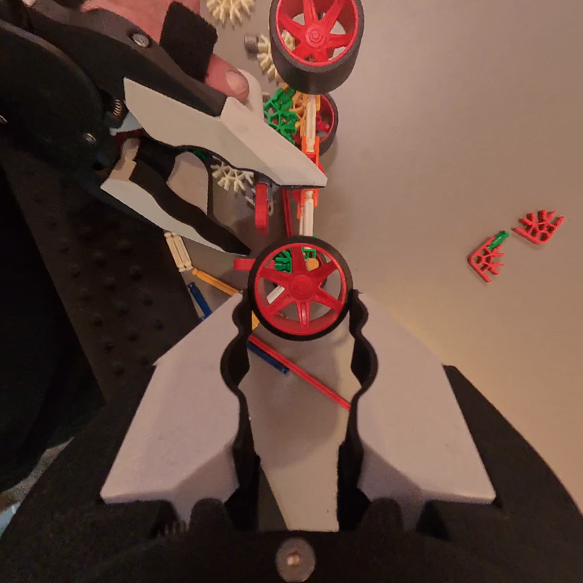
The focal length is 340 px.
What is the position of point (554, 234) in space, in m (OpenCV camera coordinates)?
(0.192, -0.039, 0.247)

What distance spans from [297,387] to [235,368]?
0.183 meters

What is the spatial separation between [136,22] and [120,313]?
186 millimetres

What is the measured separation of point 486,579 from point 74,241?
31.8 centimetres

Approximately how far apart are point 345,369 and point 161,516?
224 millimetres

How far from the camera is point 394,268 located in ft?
0.863

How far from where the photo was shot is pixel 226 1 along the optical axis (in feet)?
0.916

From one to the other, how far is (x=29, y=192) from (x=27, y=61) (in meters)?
0.171

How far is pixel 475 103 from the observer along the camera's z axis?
25.7cm

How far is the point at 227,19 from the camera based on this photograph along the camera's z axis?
28.4 centimetres

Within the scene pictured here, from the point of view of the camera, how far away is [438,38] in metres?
0.261

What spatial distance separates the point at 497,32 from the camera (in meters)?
0.255

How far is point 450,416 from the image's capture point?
2.90 inches

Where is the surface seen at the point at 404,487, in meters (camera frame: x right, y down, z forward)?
(0.022, 0.038, 0.060)

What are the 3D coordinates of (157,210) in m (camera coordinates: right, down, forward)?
(-0.084, -0.049, 0.223)

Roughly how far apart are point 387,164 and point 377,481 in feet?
0.807

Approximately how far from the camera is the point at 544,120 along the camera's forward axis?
0.818 ft

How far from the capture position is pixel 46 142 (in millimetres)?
185
